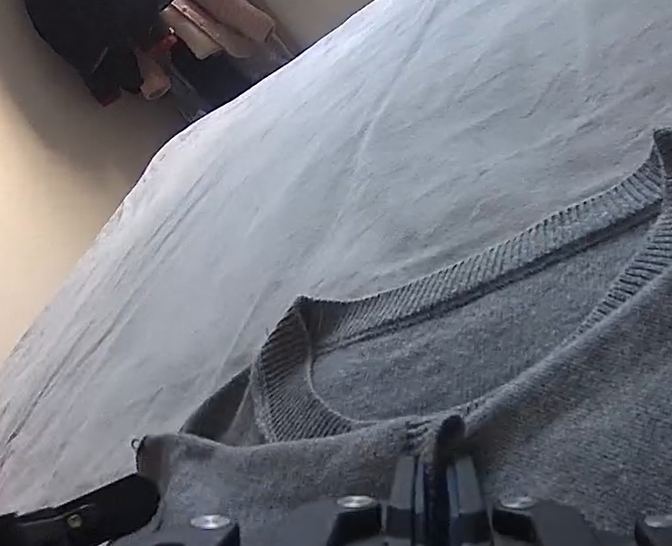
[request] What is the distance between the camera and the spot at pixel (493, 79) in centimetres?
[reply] 38.1
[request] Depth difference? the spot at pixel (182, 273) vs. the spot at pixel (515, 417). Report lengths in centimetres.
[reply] 41.6
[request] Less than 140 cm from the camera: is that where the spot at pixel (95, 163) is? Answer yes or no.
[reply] no
